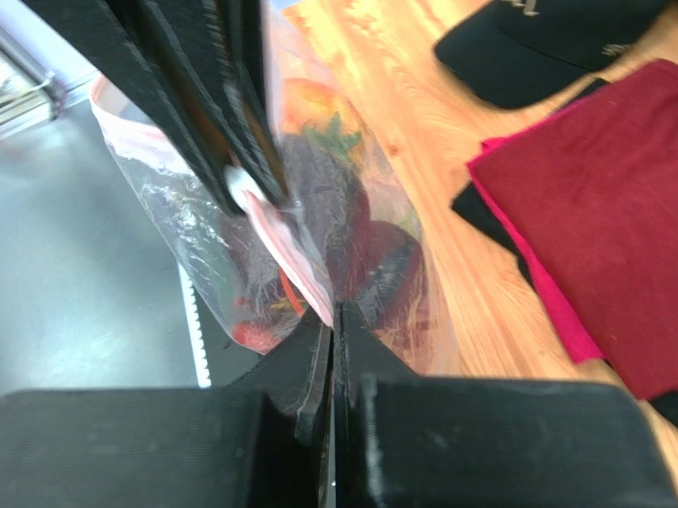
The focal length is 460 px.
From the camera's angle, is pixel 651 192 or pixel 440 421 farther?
pixel 651 192

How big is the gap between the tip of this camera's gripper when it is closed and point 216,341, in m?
0.357

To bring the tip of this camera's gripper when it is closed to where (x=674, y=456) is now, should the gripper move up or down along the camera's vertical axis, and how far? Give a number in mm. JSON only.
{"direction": "down", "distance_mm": 135}

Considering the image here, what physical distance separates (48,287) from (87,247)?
2.71 inches

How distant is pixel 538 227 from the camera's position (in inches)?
15.81

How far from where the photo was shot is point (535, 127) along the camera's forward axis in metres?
0.446

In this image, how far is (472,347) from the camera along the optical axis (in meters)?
0.412

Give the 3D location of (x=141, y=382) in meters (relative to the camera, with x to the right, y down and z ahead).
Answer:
(-0.209, 0.136, 0.477)

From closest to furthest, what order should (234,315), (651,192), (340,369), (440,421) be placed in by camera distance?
(440,421)
(340,369)
(234,315)
(651,192)

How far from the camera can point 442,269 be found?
45.2cm

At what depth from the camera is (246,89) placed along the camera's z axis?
12.9 cm

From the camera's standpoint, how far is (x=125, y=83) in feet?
0.382

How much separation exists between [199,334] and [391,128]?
0.324 m

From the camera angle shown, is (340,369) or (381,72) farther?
(381,72)

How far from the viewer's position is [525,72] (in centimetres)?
50.5

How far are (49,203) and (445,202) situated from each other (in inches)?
21.70

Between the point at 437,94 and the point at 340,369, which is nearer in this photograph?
the point at 340,369

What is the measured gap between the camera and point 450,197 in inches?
19.08

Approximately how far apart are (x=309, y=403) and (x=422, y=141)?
0.493m

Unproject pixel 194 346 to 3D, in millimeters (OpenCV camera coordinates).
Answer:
(-153, 98, 479)

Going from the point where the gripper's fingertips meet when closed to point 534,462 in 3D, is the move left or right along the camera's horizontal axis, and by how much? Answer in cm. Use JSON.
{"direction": "right", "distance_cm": 1.6}

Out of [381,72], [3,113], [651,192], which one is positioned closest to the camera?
[651,192]

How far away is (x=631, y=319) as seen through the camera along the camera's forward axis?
0.353 metres

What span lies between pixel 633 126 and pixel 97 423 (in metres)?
0.497

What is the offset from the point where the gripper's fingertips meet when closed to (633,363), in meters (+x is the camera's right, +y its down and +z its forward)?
(0.226, 0.066, 0.196)

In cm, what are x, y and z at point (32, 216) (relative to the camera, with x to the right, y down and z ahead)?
(-43.7, -5.3, 63.7)

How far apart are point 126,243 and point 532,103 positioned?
0.513 m
